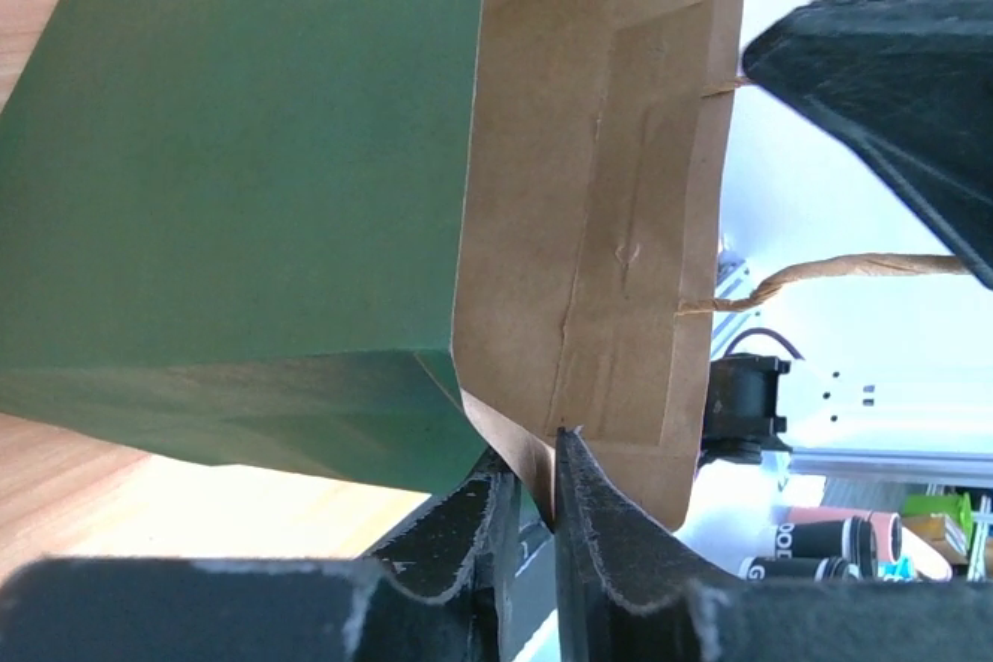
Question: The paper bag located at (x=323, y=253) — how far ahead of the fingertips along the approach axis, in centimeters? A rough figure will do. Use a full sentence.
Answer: The along-axis distance from the fingertips to the paper bag located at (x=323, y=253) works out to 3 cm.

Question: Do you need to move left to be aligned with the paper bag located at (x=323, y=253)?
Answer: Yep

